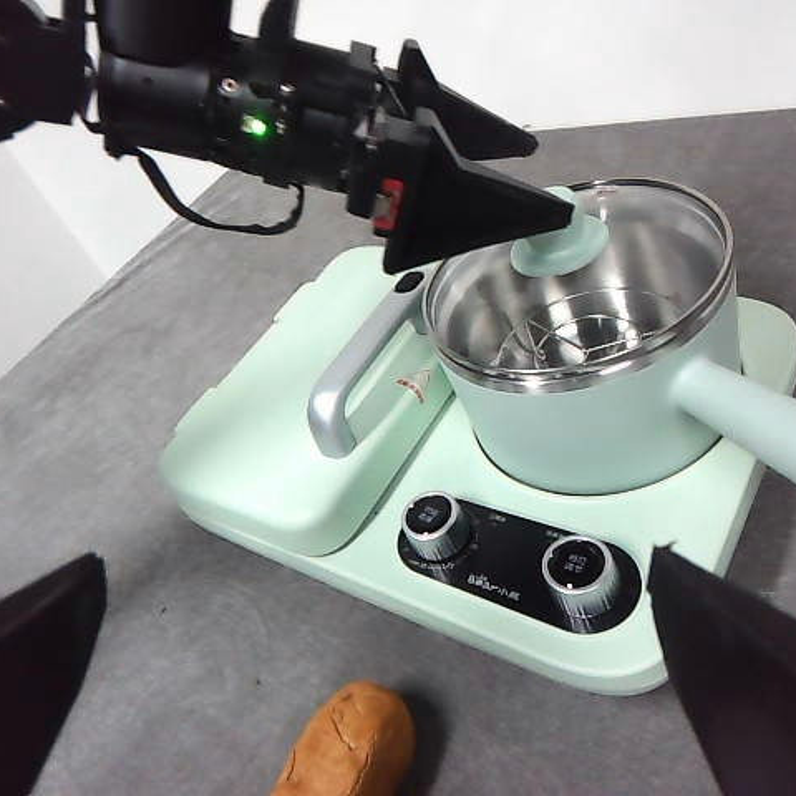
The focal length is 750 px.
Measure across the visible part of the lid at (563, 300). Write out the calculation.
True size ≈ 15.5 cm
Endpoints: (450, 365), (721, 211)
Apparent size = √((721 − 450)² + (365 − 211)²) = 312 px
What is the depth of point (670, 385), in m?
0.348
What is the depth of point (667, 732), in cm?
35.6
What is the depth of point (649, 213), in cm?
41.0
